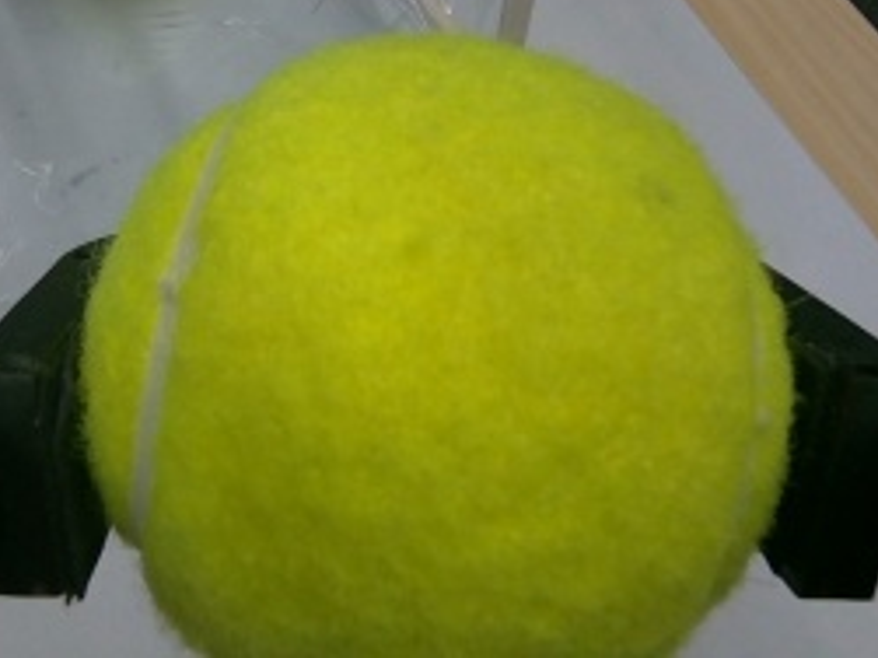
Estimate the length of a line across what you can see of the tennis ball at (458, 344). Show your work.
True size ≈ 6.0 cm
Endpoints: (85, 344), (785, 344)
Size in the image = 785 - 85 = 700 px
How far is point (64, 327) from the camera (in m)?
0.076
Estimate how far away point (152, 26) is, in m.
0.305
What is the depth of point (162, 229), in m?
0.062
